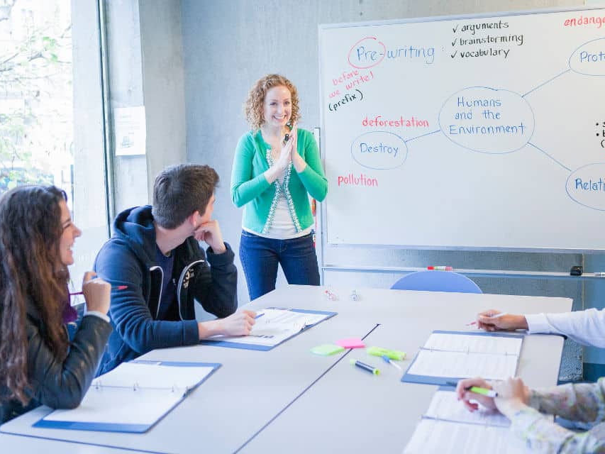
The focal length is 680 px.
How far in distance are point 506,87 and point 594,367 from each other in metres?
1.54

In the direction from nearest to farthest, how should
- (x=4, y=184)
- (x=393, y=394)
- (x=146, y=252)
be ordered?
(x=393, y=394) < (x=146, y=252) < (x=4, y=184)

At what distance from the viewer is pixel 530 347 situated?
1.84 meters

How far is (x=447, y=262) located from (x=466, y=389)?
242 cm

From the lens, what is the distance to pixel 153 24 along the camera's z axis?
3.94 m

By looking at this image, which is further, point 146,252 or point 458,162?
point 458,162

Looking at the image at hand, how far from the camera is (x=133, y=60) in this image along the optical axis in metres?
3.83

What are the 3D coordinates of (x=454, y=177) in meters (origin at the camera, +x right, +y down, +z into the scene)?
(0.77, -0.25, 3.46)

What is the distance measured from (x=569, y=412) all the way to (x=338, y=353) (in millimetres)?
631

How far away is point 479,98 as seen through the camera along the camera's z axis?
3392 mm

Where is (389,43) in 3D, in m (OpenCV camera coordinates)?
(0.45, -0.94, 3.50)

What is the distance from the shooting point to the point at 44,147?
11.3ft

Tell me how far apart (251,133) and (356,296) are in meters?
1.07

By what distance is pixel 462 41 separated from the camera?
3.39 metres

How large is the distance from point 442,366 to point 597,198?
1948 mm

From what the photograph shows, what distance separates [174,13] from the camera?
4146 millimetres

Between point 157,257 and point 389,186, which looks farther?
point 389,186

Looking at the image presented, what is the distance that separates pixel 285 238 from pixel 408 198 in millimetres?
784

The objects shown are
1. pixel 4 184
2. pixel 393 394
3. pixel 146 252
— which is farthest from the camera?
pixel 4 184

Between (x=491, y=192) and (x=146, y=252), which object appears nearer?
(x=146, y=252)

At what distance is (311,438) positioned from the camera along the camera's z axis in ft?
4.17

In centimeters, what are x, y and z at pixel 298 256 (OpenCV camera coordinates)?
(-2, 14, 312)

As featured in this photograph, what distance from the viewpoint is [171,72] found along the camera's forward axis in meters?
4.13
